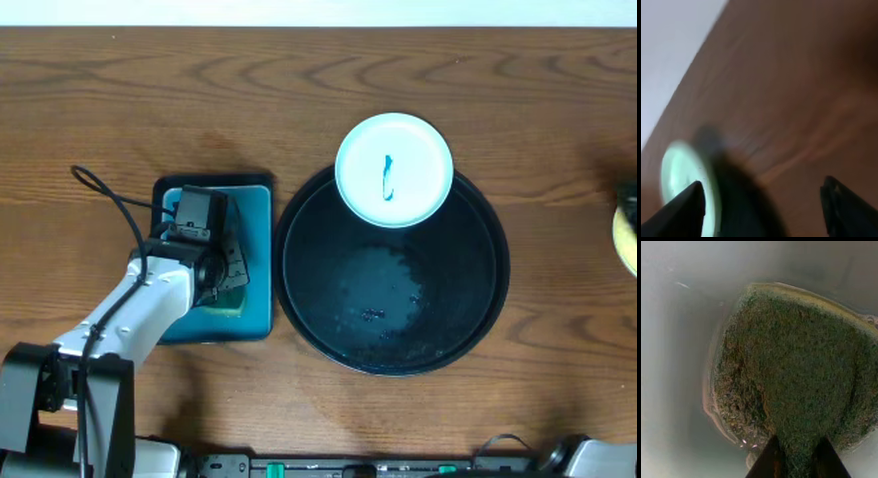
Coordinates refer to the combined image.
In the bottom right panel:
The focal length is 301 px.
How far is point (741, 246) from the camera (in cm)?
9.2
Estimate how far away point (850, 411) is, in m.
0.092
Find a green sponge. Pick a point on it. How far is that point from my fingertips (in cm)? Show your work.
Where the fingertips would meet: pixel (794, 453), depth ≈ 9.5 cm
Green sponge: pixel (814, 366), depth ≈ 9.0 cm
Forward = object depth - fingertip depth = 9.0 - 9.5 = -0.5 cm
Right of the fingertips ≈ 0.6 cm
Down from the fingertips ≈ -2.8 cm
Distance = √(forward² + right² + down²) = √((-0.5)² + 0.6² + (-2.8)²) = 2.9 cm
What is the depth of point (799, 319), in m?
0.091
